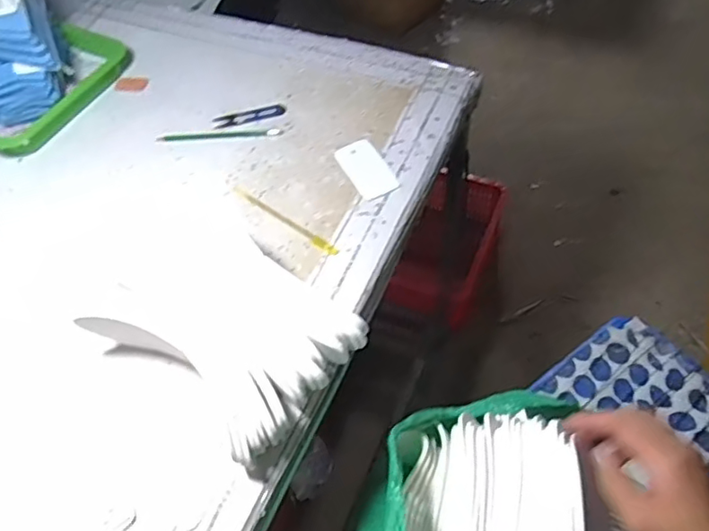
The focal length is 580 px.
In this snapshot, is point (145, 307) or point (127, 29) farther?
point (127, 29)

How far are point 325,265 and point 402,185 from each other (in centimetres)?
15.7

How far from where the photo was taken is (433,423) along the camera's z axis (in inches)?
25.06

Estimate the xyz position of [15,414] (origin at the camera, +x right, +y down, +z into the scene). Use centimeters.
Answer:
(-36.4, 16.0, 62.7)

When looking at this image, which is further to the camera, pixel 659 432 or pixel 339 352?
pixel 339 352

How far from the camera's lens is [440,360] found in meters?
1.557

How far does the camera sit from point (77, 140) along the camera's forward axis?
876mm

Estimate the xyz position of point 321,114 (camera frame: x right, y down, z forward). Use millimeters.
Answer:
(-48, -221, 852)

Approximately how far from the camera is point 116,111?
0.905 meters

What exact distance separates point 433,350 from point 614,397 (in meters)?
0.703

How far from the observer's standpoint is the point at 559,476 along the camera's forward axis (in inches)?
20.16

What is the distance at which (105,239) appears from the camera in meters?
0.763

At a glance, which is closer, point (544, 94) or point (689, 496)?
point (689, 496)

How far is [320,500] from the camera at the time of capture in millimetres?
1378

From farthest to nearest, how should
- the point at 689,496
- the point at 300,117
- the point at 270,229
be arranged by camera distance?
the point at 300,117 → the point at 270,229 → the point at 689,496

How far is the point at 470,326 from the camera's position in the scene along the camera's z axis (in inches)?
62.56

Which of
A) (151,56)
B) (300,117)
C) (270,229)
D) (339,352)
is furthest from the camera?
(151,56)

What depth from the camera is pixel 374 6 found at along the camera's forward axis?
241.6 centimetres

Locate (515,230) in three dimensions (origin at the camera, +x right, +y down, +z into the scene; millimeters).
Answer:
(455, -98, 1648)

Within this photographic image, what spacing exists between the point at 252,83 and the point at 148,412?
544 millimetres

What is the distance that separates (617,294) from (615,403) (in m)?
0.846

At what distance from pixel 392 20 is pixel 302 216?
1.962 m

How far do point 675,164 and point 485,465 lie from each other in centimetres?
168.9
